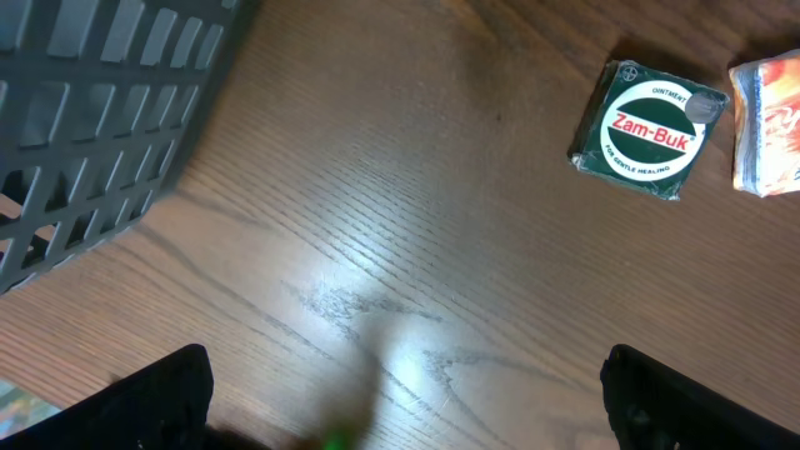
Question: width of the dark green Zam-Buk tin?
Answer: about 65 mm

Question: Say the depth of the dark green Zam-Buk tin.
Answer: about 227 mm

